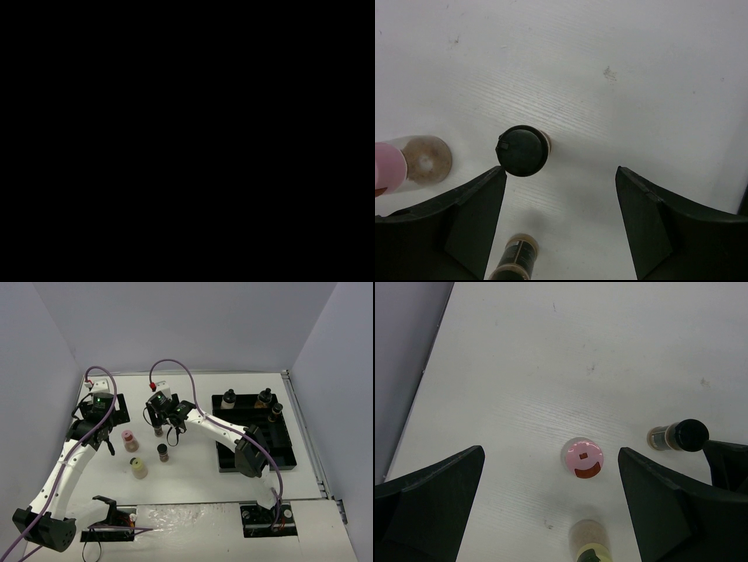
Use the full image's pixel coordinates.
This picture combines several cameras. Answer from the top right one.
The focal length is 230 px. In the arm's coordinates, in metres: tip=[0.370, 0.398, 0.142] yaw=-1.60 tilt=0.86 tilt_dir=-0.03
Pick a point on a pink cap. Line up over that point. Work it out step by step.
Pink cap: pixel (387, 169)
Going straight down, the gripper lands at: (560, 156)
Gap right in the image ~ -0.141 m
Gap up in the image ~ -0.003 m
Image right, in the arm's axes = (cos(yaw), sin(yaw)) = (cos(-1.60), sin(-1.60)) = (-0.029, -1.000)
Image up, in the arm's axes = (-sin(yaw), cos(yaw)) = (1.000, -0.029)
Move = gap right * image right + gap up * image up = -0.141 * (-0.029, -1.000) + (-0.003) * (1.000, -0.029) = (0.001, 0.141) m
Goal = tip + move = (0.370, 0.398) + (0.001, 0.141) = (0.371, 0.539) m
Distance to move = sqrt(0.001**2 + 0.141**2) = 0.141 m
Lined up before the move (within 0.02 m)? 0.141 >= 0.02, so no
